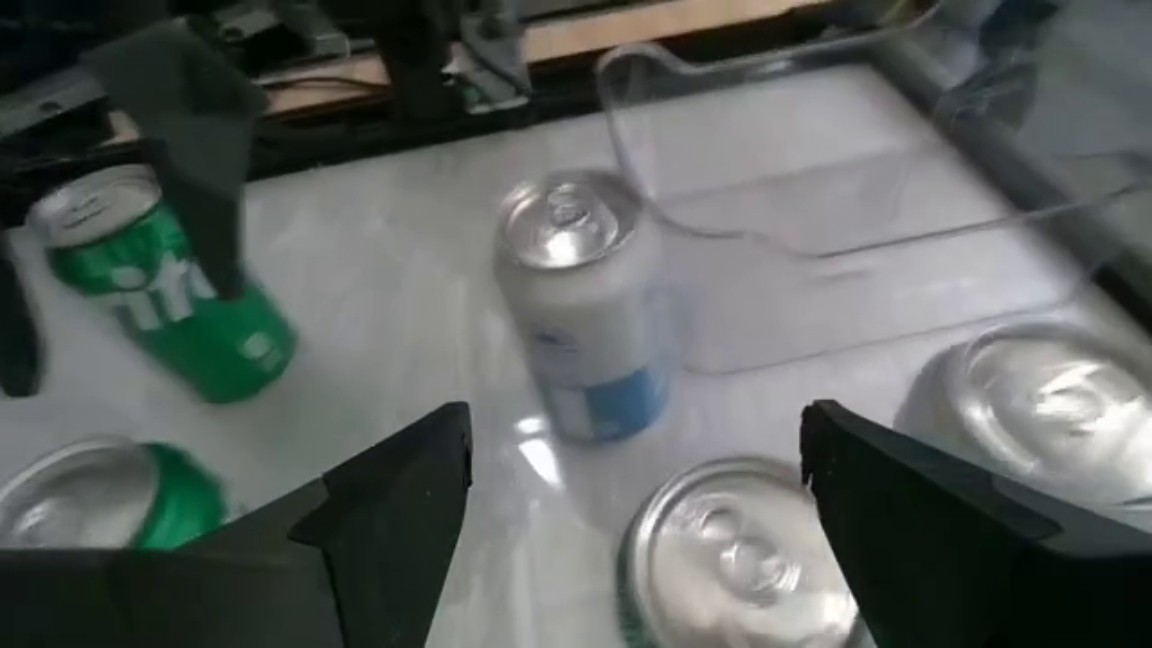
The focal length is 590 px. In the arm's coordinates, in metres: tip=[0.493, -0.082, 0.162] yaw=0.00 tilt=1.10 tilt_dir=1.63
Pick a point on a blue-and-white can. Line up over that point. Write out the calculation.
Blue-and-white can: at (585, 333)
Going straight down, the gripper lands at: (650, 515)
Gap right in the picture: about -0.019 m
Gap up in the picture: about 0.085 m
Picture right, in the arm's axes = (cos(yaw), sin(yaw)) = (cos(0.00), sin(0.00)) = (1.000, 0.000)
Picture up, in the arm's axes = (-sin(yaw), cos(yaw)) = (0.000, 1.000)
Move = gap right * picture right + gap up * picture up = -0.019 * (1.000, 0.000) + 0.085 * (0.000, 1.000) = (-0.019, 0.085) m
New position = tip + move = (0.493, -0.082) + (-0.019, 0.085) = (0.474, 0.003) m
Distance to move = sqrt((-0.019)^2 + 0.085^2) = 0.087 m
Lined up before moving (within 0.02 m)? 0.087 >= 0.02, so no
